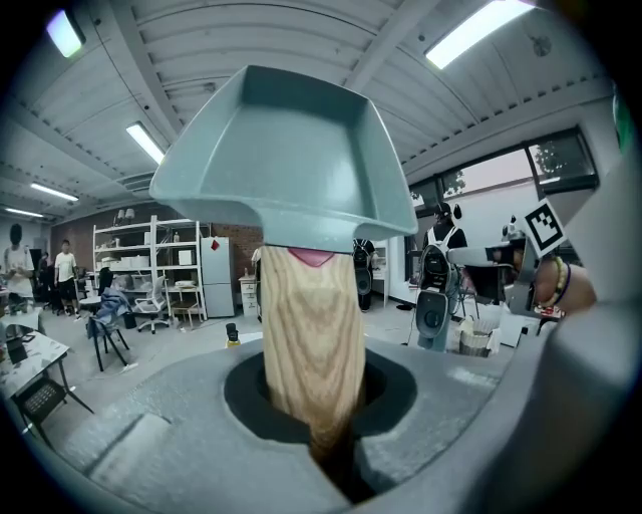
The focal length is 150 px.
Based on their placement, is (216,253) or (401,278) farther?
(401,278)

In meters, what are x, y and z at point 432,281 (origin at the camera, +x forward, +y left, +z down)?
(1.275, -1.142, 0.266)

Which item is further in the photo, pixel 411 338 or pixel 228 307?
pixel 228 307

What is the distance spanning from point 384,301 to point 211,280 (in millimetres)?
3448

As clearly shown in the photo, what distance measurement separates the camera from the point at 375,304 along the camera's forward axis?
10.435 ft

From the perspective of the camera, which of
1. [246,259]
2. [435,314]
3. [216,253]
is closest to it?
[435,314]

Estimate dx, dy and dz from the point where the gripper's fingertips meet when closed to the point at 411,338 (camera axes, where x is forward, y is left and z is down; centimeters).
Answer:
(159.6, -127.3, 108.8)

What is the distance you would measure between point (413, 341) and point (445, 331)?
0.597 metres

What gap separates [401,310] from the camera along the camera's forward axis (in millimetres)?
2677

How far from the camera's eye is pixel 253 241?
322.5cm

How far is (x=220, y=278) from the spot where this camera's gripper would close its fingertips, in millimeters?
2974

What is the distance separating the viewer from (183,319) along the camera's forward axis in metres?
2.227

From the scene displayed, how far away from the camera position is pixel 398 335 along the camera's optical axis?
1845 mm

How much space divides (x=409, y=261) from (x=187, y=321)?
4.798 meters

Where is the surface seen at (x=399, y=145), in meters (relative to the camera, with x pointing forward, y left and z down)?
(2.033, -1.385, -1.839)

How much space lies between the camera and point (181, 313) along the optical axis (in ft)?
7.153

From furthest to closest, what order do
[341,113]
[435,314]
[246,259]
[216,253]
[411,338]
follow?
[246,259] > [216,253] > [411,338] > [435,314] > [341,113]

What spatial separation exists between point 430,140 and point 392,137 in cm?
67.9

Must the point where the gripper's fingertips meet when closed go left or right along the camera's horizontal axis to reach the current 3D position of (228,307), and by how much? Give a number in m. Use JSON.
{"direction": "left", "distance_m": 1.674}

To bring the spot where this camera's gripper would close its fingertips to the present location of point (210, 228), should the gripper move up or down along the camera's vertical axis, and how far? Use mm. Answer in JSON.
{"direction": "up", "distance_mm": 618}

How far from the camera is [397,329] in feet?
6.604

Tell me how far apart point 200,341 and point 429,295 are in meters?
2.954

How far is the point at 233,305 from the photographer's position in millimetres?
2569

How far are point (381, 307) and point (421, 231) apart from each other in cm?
186.9

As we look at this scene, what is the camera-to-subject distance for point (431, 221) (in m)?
2.644

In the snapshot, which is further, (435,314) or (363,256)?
(363,256)

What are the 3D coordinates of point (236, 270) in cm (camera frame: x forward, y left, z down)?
(310.9, 178.0, 35.1)
